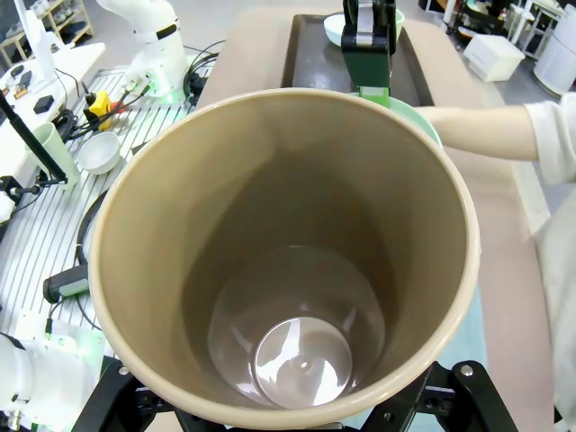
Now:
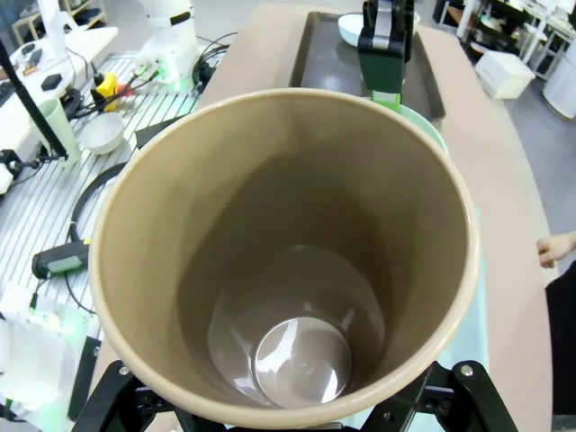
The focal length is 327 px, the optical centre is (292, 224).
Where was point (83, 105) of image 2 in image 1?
[77, 126]
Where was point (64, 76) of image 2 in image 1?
[56, 98]
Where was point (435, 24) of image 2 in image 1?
[420, 13]
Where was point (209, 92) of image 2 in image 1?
[201, 102]
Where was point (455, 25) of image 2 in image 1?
[442, 11]
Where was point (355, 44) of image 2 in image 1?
[339, 43]
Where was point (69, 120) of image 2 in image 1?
[65, 141]
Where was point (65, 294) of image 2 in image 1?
[78, 316]
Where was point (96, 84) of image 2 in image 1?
[89, 103]
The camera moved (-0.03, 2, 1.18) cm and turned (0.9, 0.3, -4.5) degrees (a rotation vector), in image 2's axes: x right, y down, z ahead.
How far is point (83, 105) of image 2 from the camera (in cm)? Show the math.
Match in image 1: (77, 126)
Lens distortion: too large to triangulate
Estimated depth ≈ 70.0 cm
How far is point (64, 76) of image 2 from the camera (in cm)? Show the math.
Match in image 1: (56, 98)
Lens distortion: too large to triangulate
Estimated depth ≈ 73.0 cm
